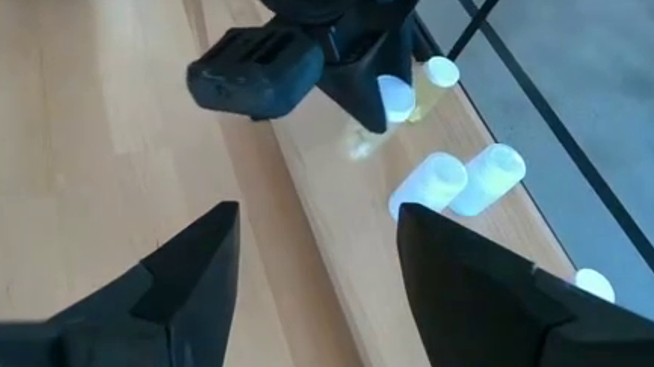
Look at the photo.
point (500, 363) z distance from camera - 0.07 metres
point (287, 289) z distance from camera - 0.38 metres
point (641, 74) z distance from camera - 2.25 metres
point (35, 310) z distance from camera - 0.31 metres
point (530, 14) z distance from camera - 2.26 metres
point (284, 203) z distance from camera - 0.42 metres
